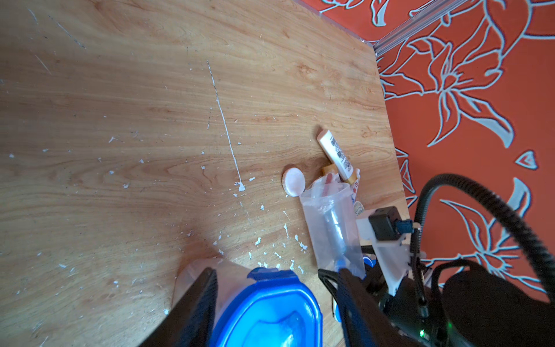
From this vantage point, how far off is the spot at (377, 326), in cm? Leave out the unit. 6.3
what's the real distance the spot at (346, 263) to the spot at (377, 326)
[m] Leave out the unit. 0.271
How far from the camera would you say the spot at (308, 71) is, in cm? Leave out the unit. 41.7
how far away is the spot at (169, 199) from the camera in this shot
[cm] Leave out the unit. 22.0
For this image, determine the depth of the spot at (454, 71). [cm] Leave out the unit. 56.1
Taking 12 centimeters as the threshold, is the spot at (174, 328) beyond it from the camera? no
